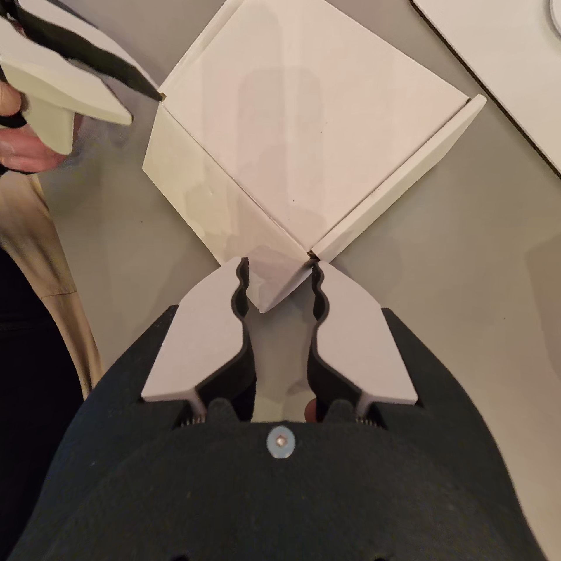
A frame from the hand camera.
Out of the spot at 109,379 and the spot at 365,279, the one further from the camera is the spot at 365,279.
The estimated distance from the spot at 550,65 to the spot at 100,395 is 28 centimetres.
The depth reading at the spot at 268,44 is 14 centimetres.
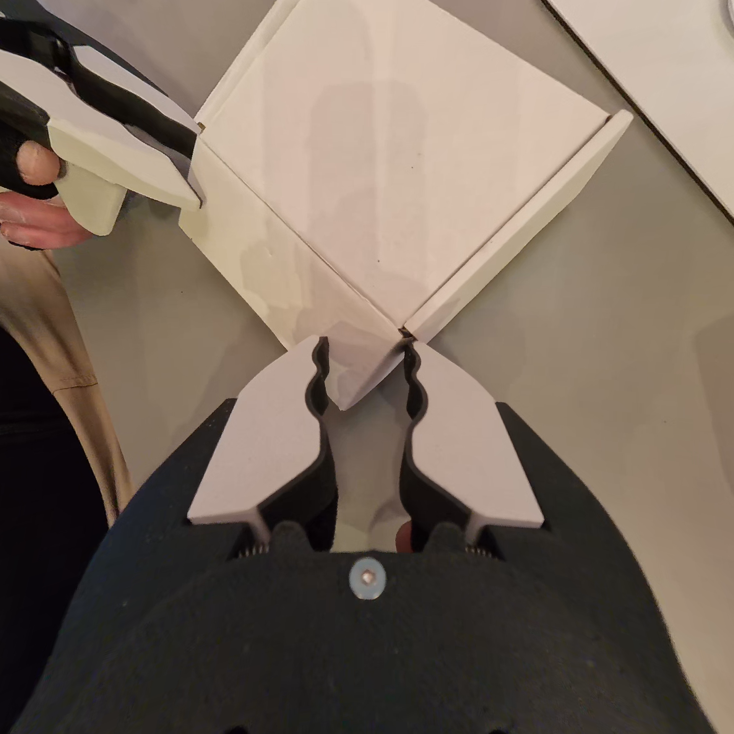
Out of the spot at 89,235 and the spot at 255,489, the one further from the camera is the spot at 89,235.
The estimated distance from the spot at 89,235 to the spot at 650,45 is 34 centimetres.
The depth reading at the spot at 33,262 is 27 centimetres.
